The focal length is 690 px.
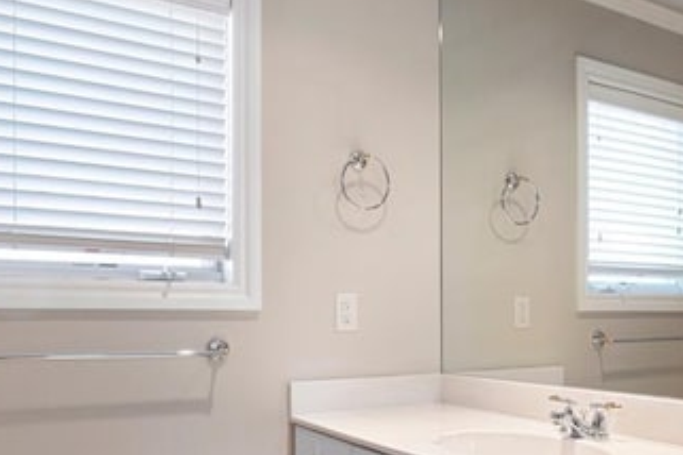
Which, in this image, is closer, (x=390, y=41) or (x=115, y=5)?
(x=115, y=5)

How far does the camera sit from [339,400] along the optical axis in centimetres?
214

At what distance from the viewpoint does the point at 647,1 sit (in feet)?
5.90

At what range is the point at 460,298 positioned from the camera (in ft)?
7.65

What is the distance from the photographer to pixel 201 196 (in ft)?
6.75

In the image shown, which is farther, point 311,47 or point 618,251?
point 311,47

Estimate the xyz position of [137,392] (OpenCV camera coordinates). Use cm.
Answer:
(-55, 45, 190)

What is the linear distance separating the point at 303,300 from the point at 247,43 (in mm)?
777

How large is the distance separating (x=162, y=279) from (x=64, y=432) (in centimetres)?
47

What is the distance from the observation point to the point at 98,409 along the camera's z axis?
73.3 inches

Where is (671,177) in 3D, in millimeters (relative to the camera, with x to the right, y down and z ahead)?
(843, -128, 1704)

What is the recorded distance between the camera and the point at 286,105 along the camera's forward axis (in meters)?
2.18

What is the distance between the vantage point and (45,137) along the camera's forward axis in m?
1.90

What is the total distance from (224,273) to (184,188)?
0.87 feet

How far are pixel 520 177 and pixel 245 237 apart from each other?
88 cm

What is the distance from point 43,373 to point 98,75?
0.80 m

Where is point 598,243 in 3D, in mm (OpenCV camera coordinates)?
(729, 45, 1890)

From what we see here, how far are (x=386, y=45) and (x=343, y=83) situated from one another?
0.76 ft

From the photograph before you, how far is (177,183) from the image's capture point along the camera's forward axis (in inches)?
80.0

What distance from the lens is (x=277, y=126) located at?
216 centimetres

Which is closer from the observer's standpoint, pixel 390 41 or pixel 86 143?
pixel 86 143
